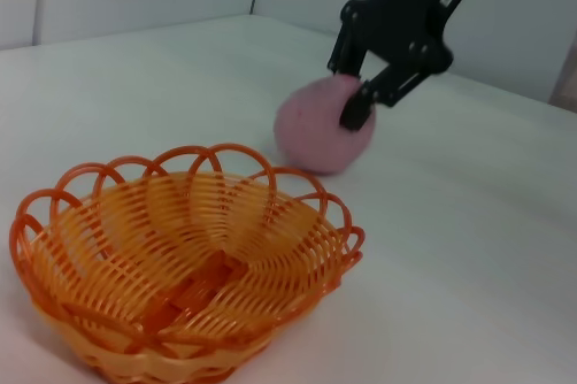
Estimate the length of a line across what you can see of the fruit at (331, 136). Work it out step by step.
Actual size ≈ 6.0 cm
Endpoints: (303, 87), (347, 165)
Size in pixels = √((347 − 303)² + (165 − 87)²) = 90 px
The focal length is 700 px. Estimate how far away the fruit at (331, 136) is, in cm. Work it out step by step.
Distance from the camera = focal length × actual size ÷ size in pixels = 700 × 6.0 ÷ 90 = 46.7 cm
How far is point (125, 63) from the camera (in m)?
0.60
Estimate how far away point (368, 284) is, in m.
0.35
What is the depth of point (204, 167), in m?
0.44
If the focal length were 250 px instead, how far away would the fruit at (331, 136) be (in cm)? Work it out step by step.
Distance from the camera = focal length × actual size ÷ size in pixels = 250 × 6.0 ÷ 90 = 16.7 cm
